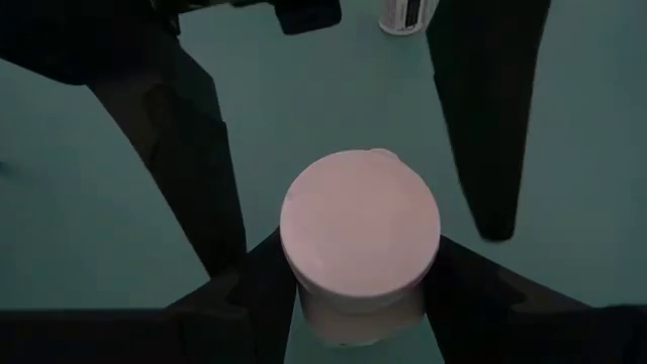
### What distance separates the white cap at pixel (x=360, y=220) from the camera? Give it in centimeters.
roughly 7.9 cm

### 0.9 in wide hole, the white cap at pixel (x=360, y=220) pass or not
no

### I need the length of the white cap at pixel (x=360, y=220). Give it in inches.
roughly 2.1 in

